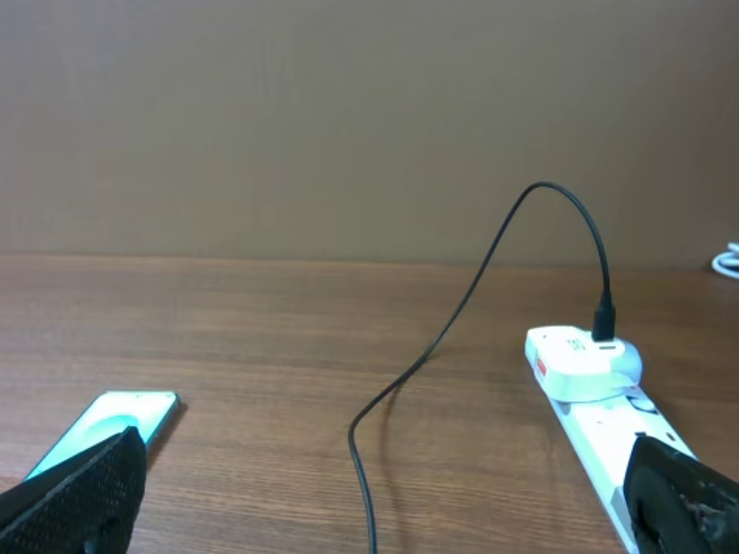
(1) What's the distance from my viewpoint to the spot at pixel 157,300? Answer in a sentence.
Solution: The distance from the camera to the spot at pixel 157,300 is 57.9 centimeters.
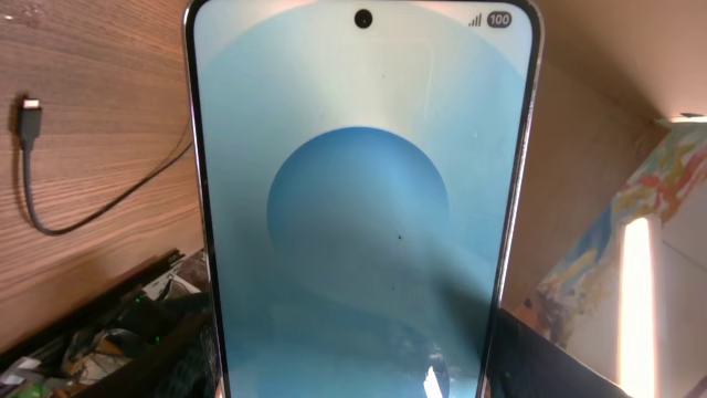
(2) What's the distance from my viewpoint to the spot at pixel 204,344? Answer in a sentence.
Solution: The distance from the camera to the spot at pixel 204,344 is 8.1 centimeters.
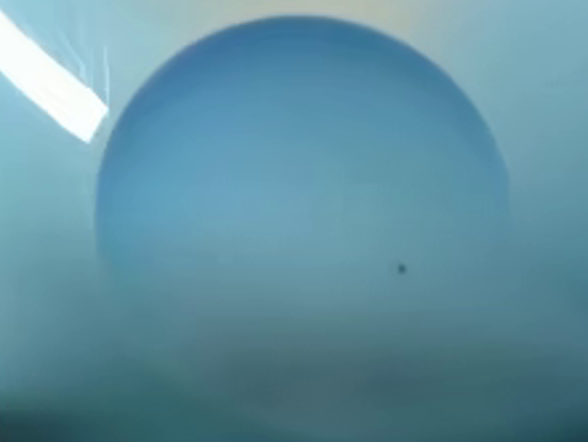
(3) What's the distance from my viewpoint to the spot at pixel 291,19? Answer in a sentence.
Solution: The distance from the camera to the spot at pixel 291,19 is 7.8 centimeters.
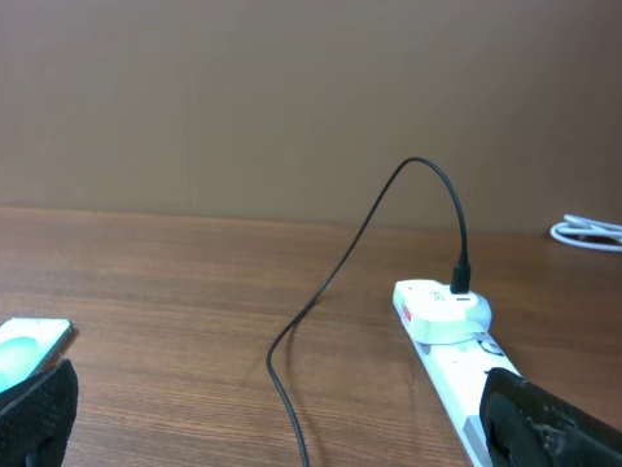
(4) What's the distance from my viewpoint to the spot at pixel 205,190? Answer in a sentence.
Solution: The distance from the camera to the spot at pixel 205,190 is 64.1 centimeters.
